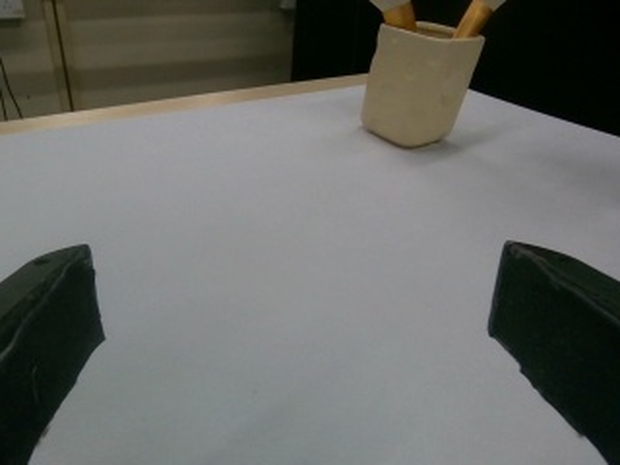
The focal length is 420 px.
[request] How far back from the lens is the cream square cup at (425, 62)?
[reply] About 39.0 centimetres.
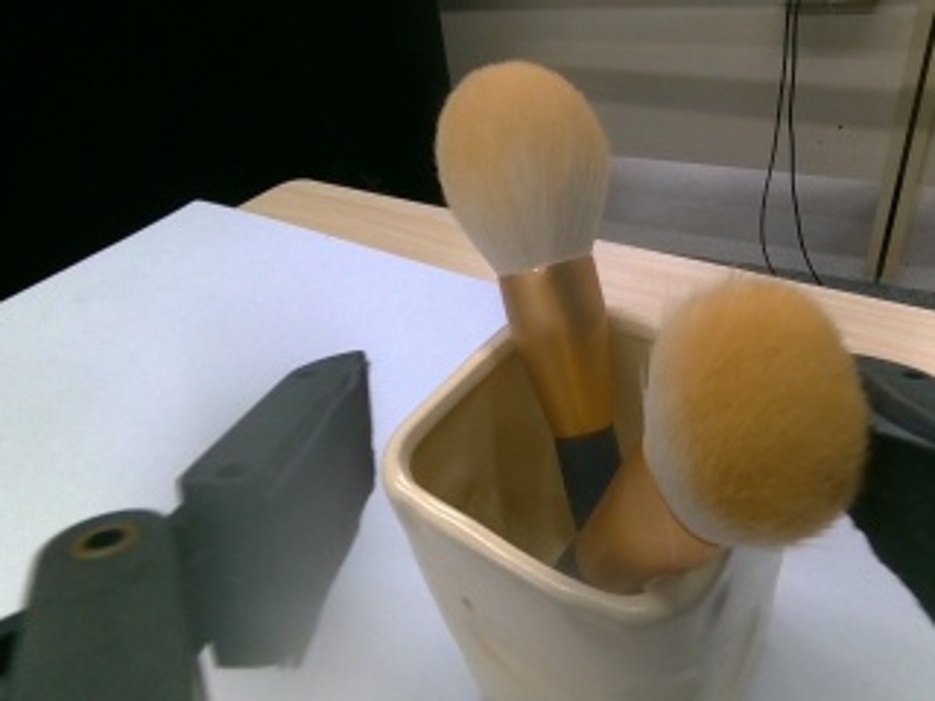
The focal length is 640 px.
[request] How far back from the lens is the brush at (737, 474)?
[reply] About 7.7 centimetres.
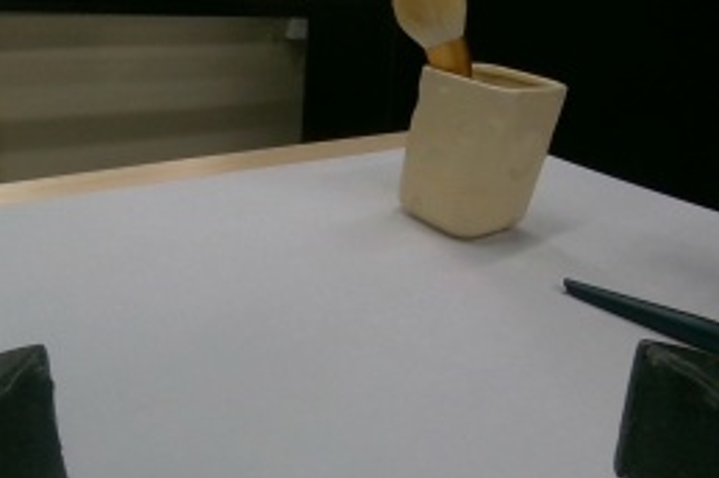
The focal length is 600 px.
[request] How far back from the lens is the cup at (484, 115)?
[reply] About 39.7 centimetres.
